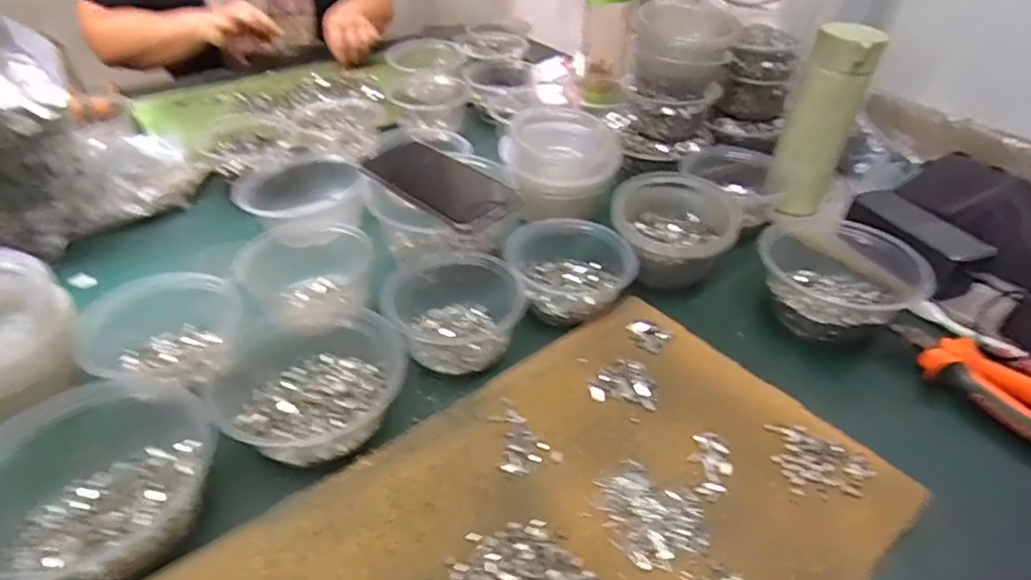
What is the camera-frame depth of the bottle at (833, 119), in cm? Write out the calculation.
Edge pixels: (857, 24), (778, 216)
Real span across the view ≈ 22.2 cm
Span in the image = √((857 − 778)² + (216 − 24)²) = 208 px
Focal length ≈ 590 px
Distance from the camera = focal length × real span ÷ span in the image = 590 × 22.2 ÷ 208 = 63.0 cm
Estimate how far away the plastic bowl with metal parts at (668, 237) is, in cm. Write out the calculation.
Edge pixels: (610, 220), (743, 220)
Real span across the view ≈ 13.3 cm
Span in the image = 743 − 610 = 133 px
Distance from the camera = focal length × real span ÷ span in the image = 590 × 13.3 ÷ 133 = 59.0 cm
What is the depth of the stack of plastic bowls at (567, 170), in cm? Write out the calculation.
Edge pixels: (499, 156), (622, 156)
Real span across the view ≈ 13.5 cm
Span in the image = 622 − 499 = 123 px
Distance from the camera = focal length × real span ÷ span in the image = 590 × 13.5 ÷ 123 = 64.8 cm
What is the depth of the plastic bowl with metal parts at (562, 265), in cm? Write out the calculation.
Edge pixels: (503, 258), (637, 258)
Real span across the view ≈ 12.6 cm
Span in the image = 637 − 503 = 134 px
Distance from the camera = focal length × real span ÷ span in the image = 590 × 12.6 ÷ 134 = 55.5 cm
